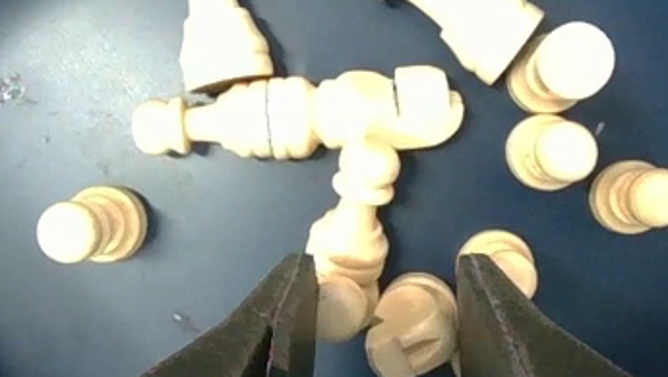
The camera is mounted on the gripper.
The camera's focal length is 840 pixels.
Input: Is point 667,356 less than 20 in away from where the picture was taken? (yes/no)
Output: Yes
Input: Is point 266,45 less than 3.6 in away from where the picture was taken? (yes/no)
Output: No
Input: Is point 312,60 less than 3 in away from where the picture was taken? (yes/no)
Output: No
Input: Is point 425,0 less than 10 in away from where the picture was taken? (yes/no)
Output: Yes
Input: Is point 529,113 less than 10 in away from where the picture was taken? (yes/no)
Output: Yes
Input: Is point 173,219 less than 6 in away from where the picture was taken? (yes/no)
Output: No
